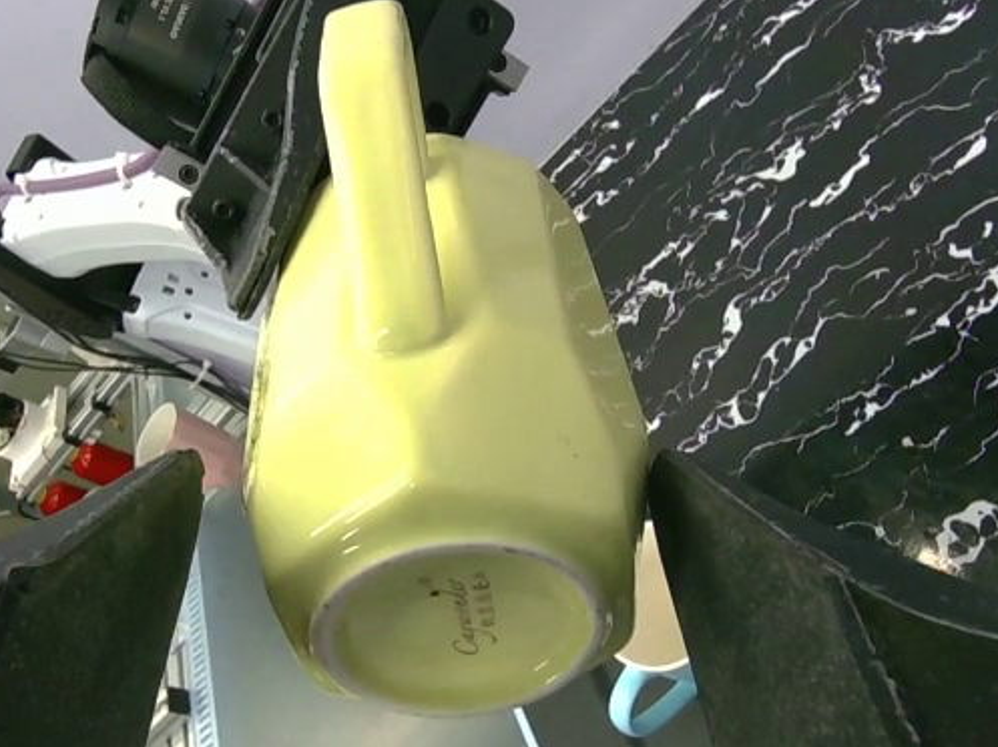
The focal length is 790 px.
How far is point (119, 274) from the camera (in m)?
0.551
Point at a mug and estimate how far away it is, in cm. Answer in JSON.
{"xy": [450, 444], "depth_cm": 11.4}
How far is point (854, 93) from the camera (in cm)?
60.9
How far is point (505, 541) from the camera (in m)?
0.111
